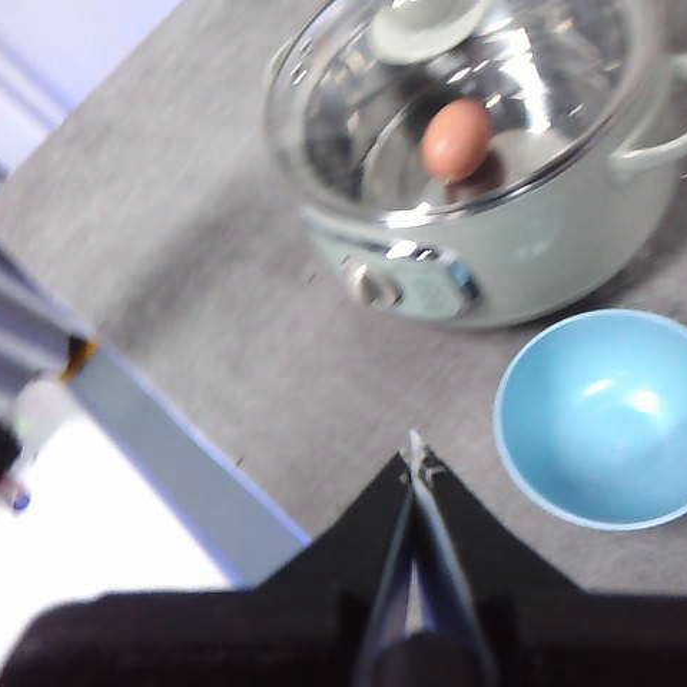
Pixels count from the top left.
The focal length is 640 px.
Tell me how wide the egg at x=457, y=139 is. 5.3 cm
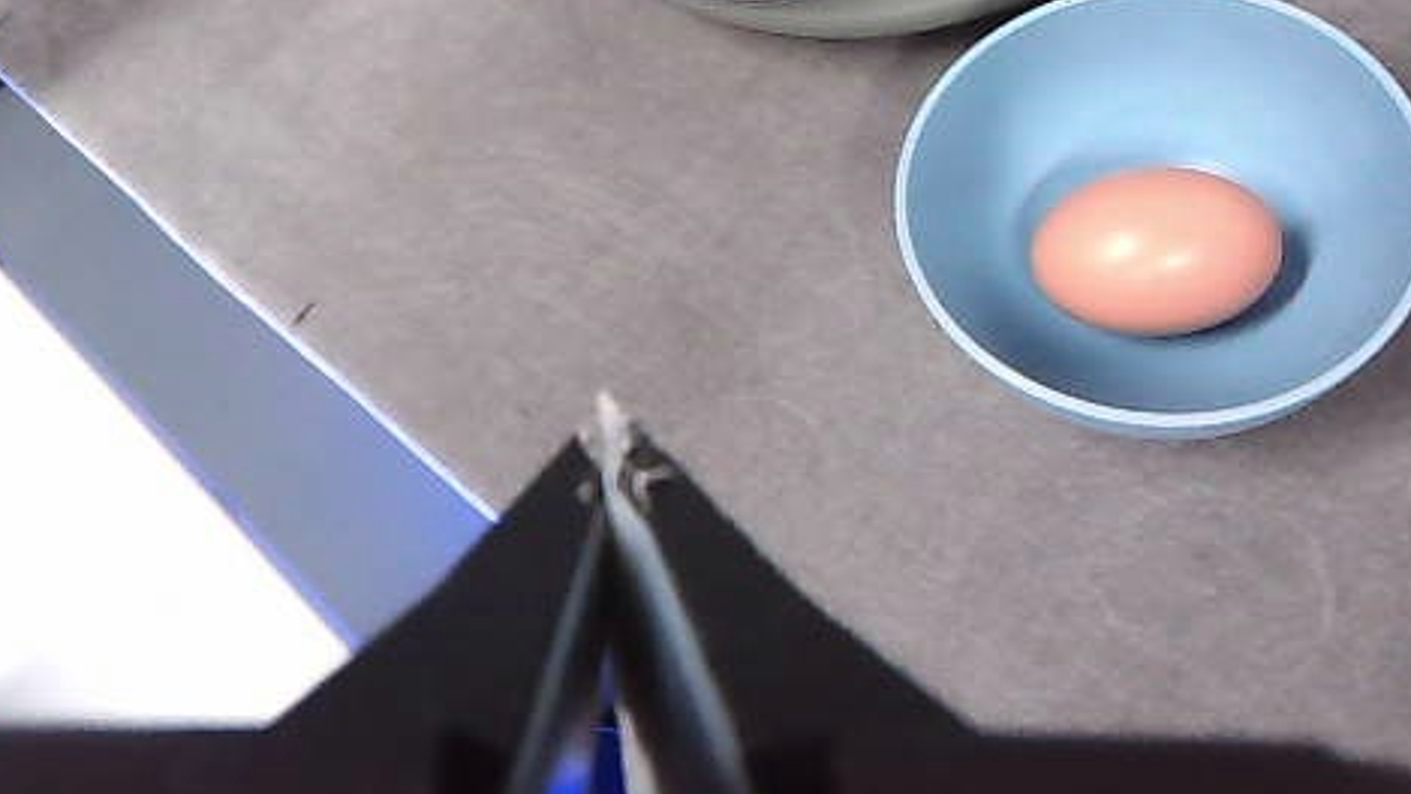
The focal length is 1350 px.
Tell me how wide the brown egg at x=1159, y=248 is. 4.2 cm
